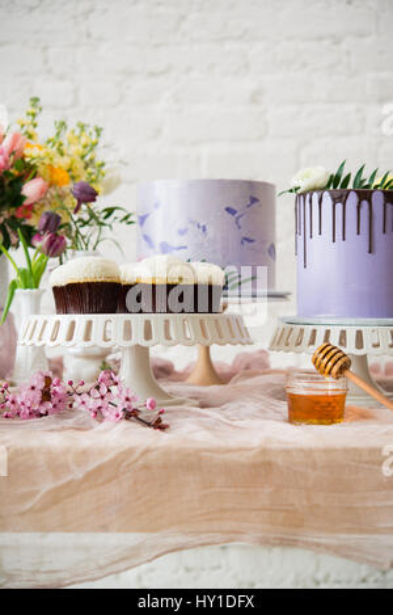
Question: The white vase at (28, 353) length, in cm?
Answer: 12.5 cm

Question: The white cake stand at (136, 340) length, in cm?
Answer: 24.5 cm

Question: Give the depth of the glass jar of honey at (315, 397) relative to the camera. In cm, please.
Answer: 98.7 cm

